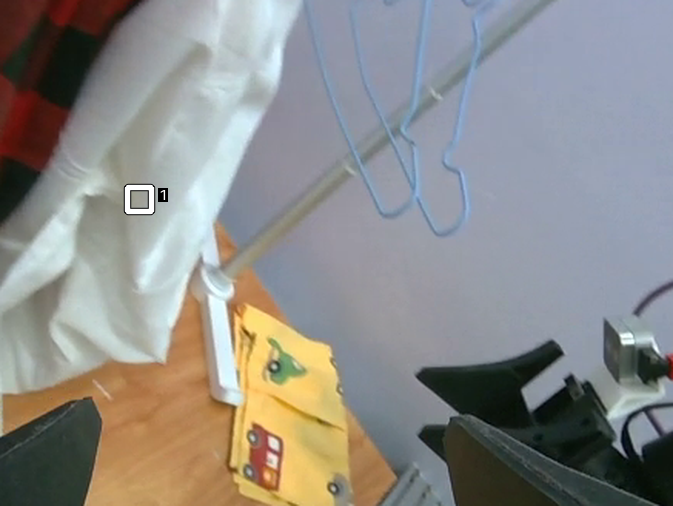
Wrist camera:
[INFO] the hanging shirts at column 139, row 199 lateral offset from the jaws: left: 8.7 cm
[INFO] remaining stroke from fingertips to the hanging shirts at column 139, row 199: 22.6 cm
